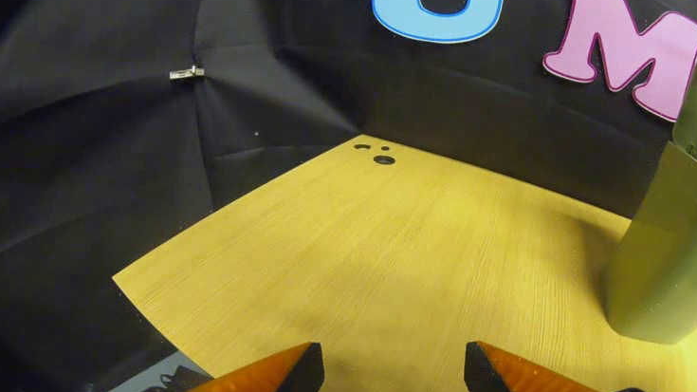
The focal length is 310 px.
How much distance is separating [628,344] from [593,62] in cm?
58.5

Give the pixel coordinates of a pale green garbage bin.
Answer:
[683,253]

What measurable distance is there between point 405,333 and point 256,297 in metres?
0.188

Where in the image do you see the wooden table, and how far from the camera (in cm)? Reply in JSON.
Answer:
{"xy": [389, 273], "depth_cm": 40.2}

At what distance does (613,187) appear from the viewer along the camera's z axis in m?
0.522

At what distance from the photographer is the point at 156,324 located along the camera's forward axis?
0.289m

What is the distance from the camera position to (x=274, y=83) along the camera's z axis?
0.788 metres

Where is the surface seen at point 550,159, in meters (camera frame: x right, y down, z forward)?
(0.463, -0.105, 0.588)

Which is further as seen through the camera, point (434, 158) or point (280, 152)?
point (280, 152)

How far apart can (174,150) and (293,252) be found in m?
0.558

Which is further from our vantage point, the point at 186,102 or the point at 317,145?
the point at 317,145

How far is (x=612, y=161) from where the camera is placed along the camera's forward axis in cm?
49.1

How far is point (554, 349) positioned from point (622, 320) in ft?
0.427

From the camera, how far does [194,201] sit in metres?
0.833

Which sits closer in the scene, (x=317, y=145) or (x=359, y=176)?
(x=359, y=176)

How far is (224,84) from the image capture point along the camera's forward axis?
2.444 ft

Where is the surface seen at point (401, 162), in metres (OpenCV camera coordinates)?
(0.130, -0.095, 0.743)

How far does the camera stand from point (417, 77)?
0.644m

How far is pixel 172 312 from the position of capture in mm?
309
